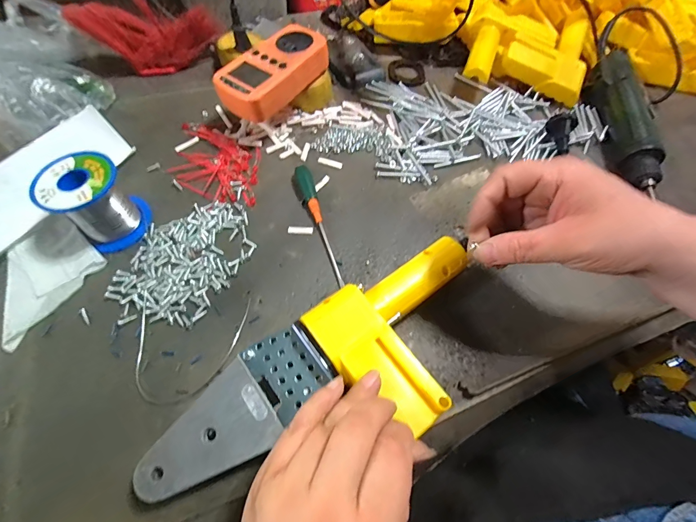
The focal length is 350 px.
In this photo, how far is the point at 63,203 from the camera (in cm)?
27.7

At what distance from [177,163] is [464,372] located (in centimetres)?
35.9

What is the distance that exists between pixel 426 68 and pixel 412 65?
20mm

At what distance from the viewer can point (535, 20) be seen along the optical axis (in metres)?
0.497

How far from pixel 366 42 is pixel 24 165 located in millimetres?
455

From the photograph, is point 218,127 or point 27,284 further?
point 218,127

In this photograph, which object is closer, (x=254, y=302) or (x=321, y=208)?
(x=254, y=302)

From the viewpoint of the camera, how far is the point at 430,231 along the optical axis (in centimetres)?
34.7

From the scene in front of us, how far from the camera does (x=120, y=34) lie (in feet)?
1.422

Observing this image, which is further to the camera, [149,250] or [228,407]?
[149,250]

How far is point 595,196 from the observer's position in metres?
0.205

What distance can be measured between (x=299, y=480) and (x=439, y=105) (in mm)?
442

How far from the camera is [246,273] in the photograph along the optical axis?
0.317 metres

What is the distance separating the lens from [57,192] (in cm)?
28.3

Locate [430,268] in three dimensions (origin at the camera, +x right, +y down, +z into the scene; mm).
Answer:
(67, 6, 281)

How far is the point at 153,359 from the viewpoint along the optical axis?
0.278 metres

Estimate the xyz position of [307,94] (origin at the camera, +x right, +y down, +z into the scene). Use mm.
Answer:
(-48, -197, 410)

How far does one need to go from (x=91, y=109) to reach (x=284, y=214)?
22.6 centimetres

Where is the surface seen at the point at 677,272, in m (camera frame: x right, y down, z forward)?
(0.198, 0.007, 0.208)

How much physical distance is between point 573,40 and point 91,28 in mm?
614

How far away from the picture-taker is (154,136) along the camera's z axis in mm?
402

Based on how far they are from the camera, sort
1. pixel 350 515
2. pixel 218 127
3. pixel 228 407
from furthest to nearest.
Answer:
pixel 218 127, pixel 228 407, pixel 350 515

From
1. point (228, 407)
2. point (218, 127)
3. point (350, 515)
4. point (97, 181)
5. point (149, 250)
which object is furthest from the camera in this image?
point (218, 127)
